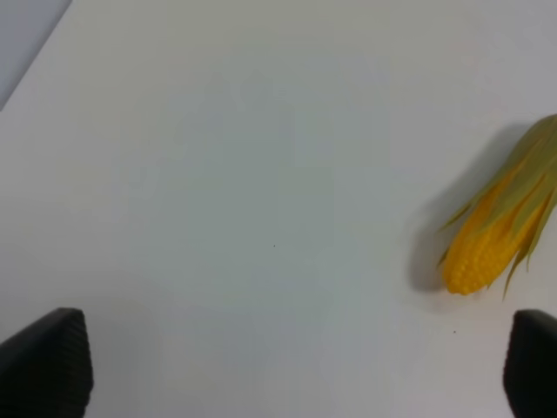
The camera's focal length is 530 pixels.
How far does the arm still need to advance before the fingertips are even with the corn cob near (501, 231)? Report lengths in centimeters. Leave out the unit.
24.0
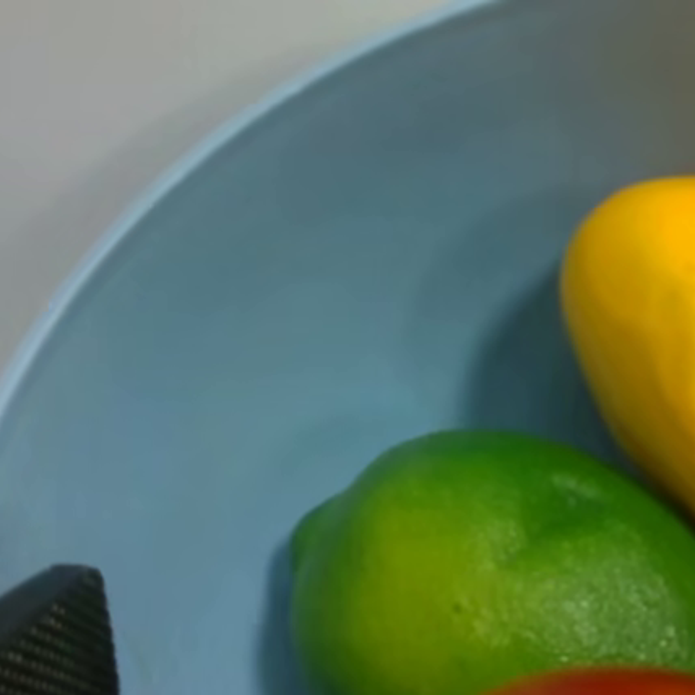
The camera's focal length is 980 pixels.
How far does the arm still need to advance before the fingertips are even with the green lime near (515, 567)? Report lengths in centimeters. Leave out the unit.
2.5
